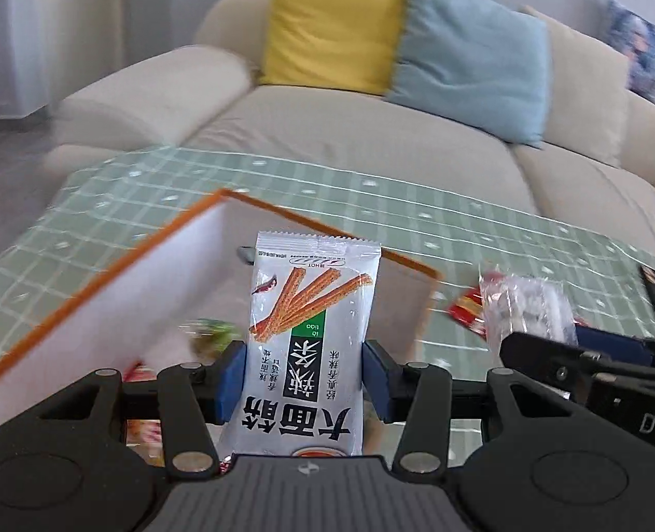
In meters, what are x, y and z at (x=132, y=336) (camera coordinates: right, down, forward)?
(-0.165, 0.061, 0.295)

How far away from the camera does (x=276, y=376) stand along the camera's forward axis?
0.456ft

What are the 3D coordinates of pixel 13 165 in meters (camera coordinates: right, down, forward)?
(-1.460, -0.465, 1.322)

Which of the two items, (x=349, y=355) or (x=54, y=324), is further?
(x=54, y=324)

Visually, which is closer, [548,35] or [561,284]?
[561,284]

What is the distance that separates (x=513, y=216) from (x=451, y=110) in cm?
42.0

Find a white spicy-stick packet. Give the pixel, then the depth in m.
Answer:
[312,326], 0.147 m

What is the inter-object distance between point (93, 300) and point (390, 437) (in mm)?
258

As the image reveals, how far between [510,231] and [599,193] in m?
0.413

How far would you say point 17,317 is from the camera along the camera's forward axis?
0.321 m

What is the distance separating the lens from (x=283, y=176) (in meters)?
0.619

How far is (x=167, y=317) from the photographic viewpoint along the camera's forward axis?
1.110 ft

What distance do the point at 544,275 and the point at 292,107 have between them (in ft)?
2.135

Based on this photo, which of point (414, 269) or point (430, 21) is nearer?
point (414, 269)

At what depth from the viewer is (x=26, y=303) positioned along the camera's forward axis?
0.338 meters

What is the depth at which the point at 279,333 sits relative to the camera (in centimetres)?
14.6

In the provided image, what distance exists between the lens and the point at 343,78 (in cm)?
98.2

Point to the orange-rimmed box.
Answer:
(99, 306)

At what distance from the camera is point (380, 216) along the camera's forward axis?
1.851 ft
